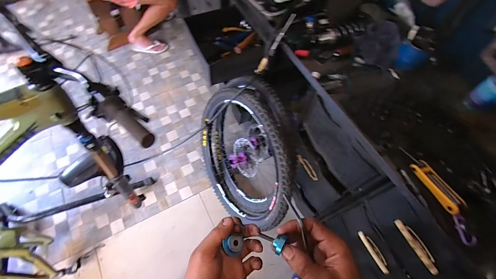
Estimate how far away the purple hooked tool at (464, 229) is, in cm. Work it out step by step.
Edges: (453, 215), (473, 246)
Real size parallel to the image plane ≈ 8.3 cm
Size in pixels = sqrt((473 - 453)^2 + (246 - 215)^2) = 37 px
Focal length ≈ 240 px
Distance from the camera = focal length * real size / size in pixels = 240 * 8.3 / 37 = 53.8 cm
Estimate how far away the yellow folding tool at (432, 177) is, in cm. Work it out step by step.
Edges: (398, 148), (460, 209)
Real size parallel to the image plane ≈ 21.2 cm
Size in pixels = sqrt((460 - 398)^2 + (209 - 148)^2) = 87 px
Distance from the camera = focal length * real size / size in pixels = 240 * 21.2 / 87 = 58.5 cm
